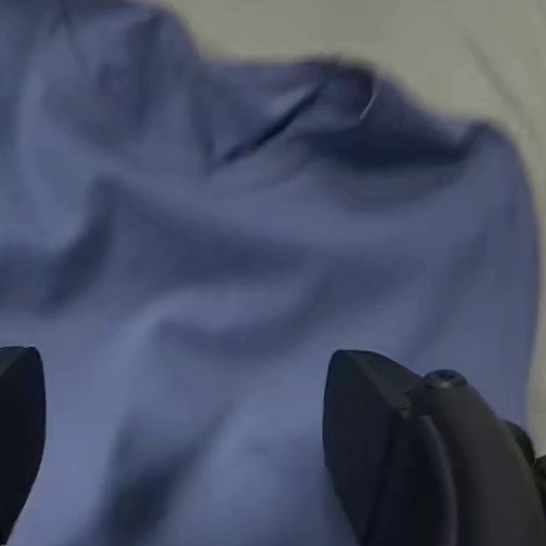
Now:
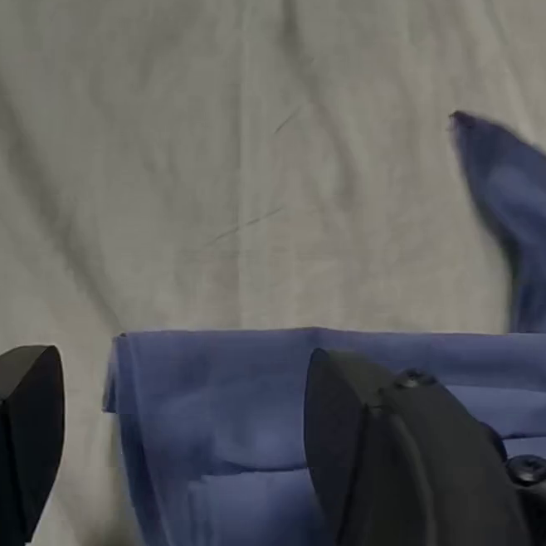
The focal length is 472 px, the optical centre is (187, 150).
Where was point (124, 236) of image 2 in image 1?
[498, 75]
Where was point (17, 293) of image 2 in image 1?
[468, 86]
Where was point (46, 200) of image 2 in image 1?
[467, 51]
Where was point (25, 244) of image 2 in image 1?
[465, 67]
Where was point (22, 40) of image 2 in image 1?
out of view
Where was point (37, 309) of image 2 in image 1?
[477, 95]
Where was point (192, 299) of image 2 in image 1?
[526, 108]
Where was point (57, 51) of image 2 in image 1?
out of view
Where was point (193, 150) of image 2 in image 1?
[510, 47]
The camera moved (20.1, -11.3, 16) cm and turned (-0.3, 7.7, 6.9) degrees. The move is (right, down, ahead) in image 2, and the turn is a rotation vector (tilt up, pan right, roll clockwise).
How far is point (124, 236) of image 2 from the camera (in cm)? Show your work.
Match in image 1: (498, 75)
Lens distortion: too large to triangulate
Depth by eye ≈ 16.6 cm
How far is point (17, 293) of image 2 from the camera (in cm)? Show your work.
Match in image 1: (468, 86)
Lens distortion: too large to triangulate
Depth by eye ≈ 14.6 cm
